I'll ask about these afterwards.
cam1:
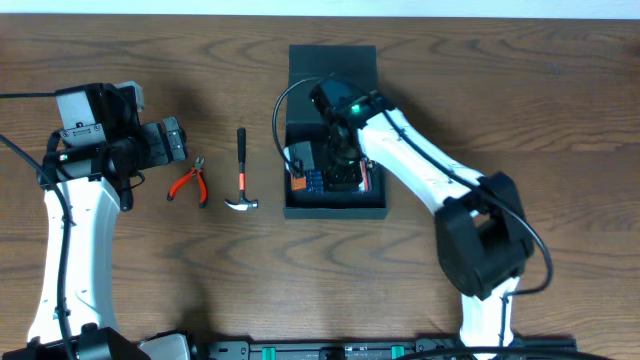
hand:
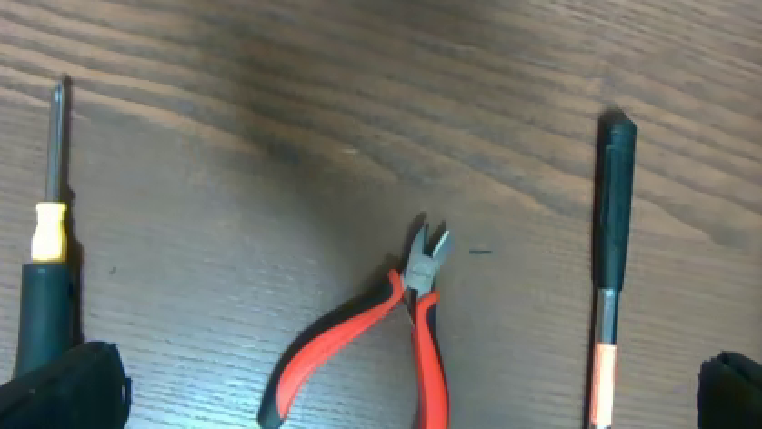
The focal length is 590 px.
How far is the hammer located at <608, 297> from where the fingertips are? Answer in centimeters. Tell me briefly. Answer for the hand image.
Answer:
approx 20.1 centimeters
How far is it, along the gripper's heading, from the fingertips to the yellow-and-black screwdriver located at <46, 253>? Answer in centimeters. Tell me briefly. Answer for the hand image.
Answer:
12.0 centimeters more.
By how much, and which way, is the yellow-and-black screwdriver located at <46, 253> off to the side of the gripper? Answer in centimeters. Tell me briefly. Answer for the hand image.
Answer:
14.3 centimeters left, roughly.
